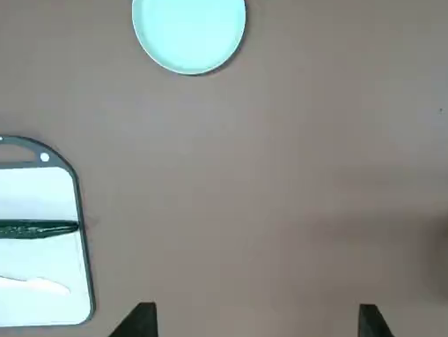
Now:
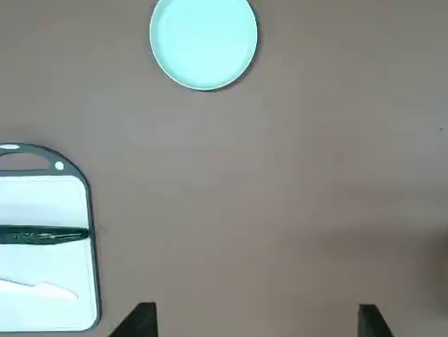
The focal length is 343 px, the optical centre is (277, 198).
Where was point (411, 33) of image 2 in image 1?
[408, 9]
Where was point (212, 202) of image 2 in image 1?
[204, 191]
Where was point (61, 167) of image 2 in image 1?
[46, 158]
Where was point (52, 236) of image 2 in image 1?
[40, 230]
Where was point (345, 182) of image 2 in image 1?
[341, 167]
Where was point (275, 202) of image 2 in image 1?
[268, 190]
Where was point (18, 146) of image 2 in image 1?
[1, 138]
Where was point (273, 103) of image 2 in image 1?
[264, 87]
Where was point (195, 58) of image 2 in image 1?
[182, 41]
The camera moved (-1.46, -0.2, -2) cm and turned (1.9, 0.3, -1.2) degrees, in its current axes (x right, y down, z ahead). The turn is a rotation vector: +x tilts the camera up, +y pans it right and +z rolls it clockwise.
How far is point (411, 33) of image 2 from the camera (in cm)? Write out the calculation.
In image 1: (408, 9)
Lens distortion: small
Without the rotation = (408, 9) rotated by (-1.9, -0.3, 1.2) degrees = (407, 27)
Parallax in y = 27 − 33 = -6 px, too small to triangulate
Estimated depth ≈ 59.4 cm
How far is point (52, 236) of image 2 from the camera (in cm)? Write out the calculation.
In image 1: (40, 230)
Lens distortion: small
Without the rotation = (40, 230) rotated by (-1.9, -0.3, 1.2) degrees = (36, 237)
Parallax in x = 36 − 52 = -16 px
Pixels from centre = 36 − 277 = -241 px
Depth = (focal length × move right − pixels from centre × move ahead) / parallax = (343 × (-1.46) − (-241) × (-2)) / (-16) = (-500.78 − 482) / (-16) = -982.78 / (-16) = 61.4 cm
